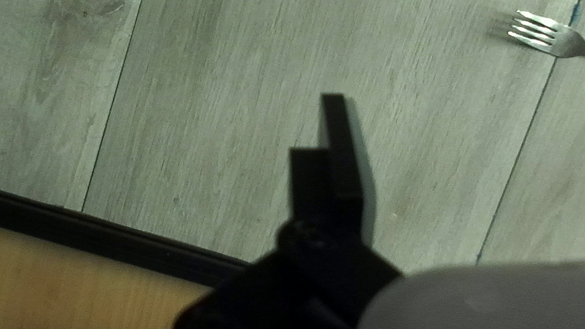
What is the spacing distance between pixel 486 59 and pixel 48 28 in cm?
32.2

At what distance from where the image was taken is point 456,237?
1.664 feet

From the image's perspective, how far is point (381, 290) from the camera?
9.1 cm

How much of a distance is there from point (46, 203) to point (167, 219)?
91 mm

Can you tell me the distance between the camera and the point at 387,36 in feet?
1.529

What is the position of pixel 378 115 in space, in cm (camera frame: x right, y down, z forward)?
(6.5, -3.8, 48.0)

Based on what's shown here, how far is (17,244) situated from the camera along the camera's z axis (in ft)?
1.596

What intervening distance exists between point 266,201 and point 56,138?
6.46 inches

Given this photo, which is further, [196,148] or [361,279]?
[196,148]

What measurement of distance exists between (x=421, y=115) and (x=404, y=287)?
0.412 meters

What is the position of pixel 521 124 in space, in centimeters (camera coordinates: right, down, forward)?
(17.4, -3.1, 48.9)

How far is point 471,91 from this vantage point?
1.574ft

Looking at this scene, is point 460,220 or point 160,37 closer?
point 160,37

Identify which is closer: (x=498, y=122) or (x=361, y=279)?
(x=361, y=279)

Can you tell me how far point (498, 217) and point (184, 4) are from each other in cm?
29.0

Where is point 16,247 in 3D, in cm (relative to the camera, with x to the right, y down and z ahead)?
(-21.2, 6.4, 48.7)

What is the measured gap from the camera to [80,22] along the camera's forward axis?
449mm

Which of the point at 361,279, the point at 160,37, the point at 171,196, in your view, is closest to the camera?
the point at 361,279

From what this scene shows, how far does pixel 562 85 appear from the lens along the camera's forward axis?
0.484 metres

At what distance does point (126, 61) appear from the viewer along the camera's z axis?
0.458 meters

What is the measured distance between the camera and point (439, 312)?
77 millimetres

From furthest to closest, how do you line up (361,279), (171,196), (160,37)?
(171,196), (160,37), (361,279)

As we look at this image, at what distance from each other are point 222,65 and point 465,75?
0.182 m
